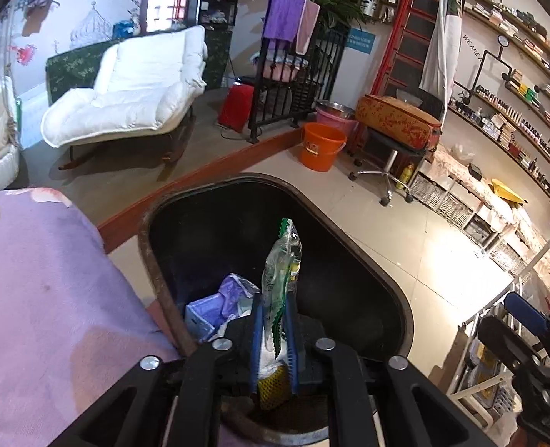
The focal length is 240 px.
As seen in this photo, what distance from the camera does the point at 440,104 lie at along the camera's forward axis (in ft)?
3.810

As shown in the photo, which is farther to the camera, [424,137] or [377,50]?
[377,50]

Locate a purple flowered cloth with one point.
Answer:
[42,288]

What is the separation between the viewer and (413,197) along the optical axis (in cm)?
157.0

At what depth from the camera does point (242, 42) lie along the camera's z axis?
202.5 cm

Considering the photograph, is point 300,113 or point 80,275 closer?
point 80,275

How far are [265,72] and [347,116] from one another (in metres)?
0.758

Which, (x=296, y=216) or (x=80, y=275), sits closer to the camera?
(x=80, y=275)

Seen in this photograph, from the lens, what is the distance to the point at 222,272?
1.368 feet

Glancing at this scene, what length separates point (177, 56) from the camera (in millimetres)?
1185

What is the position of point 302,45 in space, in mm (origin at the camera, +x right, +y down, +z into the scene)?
(165, -1097, 1137)

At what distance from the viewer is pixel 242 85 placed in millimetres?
1372

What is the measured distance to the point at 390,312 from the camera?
215 mm

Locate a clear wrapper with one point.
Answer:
[282,272]

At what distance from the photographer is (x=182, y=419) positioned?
0.040m

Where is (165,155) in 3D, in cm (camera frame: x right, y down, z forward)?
(-45.9, -29.1, 89.4)

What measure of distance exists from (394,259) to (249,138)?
1.119 metres

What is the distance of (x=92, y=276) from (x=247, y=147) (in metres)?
1.292

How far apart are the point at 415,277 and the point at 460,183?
867 millimetres
